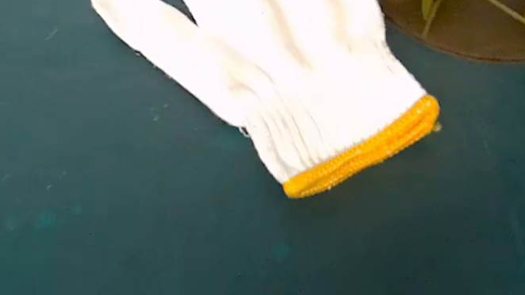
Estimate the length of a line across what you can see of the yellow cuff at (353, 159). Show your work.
Actual span ≈ 7.6 cm
Edge pixels: (292, 198), (438, 107)
Span in pixels = √((438 − 292)² + (198 − 107)²) = 172 px
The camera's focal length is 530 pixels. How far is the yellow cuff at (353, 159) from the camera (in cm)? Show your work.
Distance from the camera = focal length × actual span ÷ span in pixels = 530 × 7.6 ÷ 172 = 23.4 cm
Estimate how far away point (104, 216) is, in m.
0.231
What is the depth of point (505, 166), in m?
0.239
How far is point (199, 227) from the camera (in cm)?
22.7
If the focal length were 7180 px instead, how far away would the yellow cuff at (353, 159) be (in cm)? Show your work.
Distance from the camera = focal length × actual span ÷ span in pixels = 7180 × 7.6 ÷ 172 = 317.3 cm
